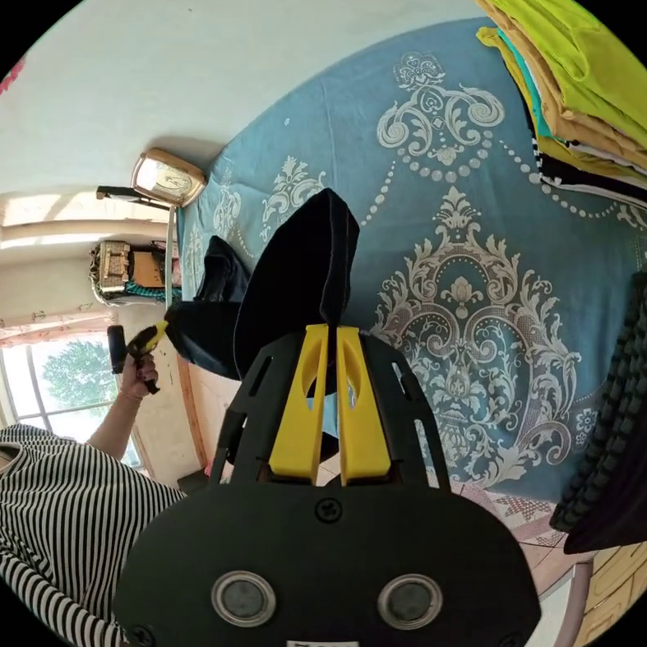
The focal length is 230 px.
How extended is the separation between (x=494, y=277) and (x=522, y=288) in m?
0.06

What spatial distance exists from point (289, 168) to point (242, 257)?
0.40m

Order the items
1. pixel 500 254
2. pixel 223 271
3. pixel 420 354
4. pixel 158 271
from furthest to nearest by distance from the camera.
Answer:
pixel 158 271 > pixel 223 271 > pixel 420 354 > pixel 500 254

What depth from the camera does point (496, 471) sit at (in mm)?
326

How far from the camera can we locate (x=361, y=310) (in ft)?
1.78

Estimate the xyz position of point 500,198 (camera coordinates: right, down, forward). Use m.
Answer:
(0.321, -0.233, 0.311)

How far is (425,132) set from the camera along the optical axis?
38.0 centimetres

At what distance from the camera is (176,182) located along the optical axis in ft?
3.67

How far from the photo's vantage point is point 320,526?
4.2 cm

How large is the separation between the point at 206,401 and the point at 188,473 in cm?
236.9

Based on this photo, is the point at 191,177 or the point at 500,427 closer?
the point at 500,427

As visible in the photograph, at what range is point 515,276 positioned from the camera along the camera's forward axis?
314 millimetres

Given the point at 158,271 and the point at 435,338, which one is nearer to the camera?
the point at 435,338

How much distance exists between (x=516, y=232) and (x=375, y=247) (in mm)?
299

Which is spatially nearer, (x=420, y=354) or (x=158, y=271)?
(x=420, y=354)

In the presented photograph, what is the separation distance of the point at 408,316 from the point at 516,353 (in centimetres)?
22.7

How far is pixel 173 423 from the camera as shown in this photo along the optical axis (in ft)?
12.65

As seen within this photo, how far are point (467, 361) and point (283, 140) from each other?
89.0 centimetres

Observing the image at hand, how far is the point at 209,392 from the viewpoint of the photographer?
136.48 inches

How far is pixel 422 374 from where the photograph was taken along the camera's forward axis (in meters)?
0.45

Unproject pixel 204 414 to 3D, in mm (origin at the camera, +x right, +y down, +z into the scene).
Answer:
(-2294, 1716, 3869)

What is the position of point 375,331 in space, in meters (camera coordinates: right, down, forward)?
(0.119, 0.018, 0.521)

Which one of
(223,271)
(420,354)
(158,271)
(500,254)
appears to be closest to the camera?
(500,254)
